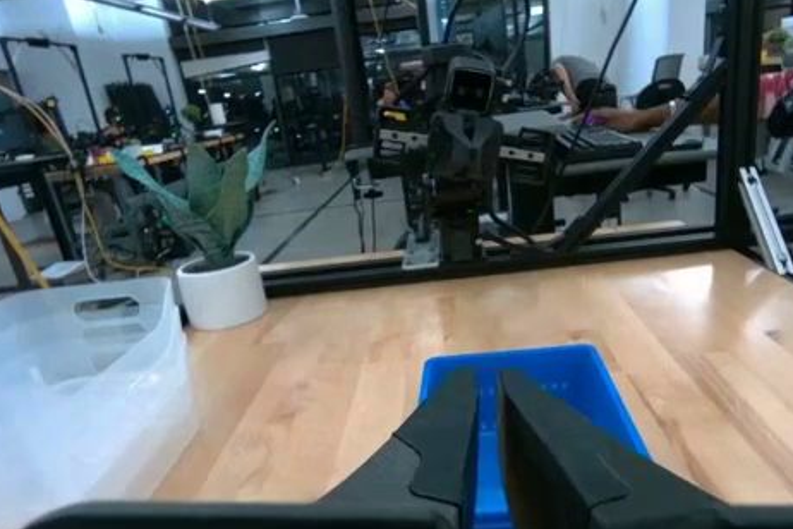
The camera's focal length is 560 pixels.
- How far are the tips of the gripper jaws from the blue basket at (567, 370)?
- About 270mm
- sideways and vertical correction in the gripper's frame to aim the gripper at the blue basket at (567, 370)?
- 78mm right, 112mm down
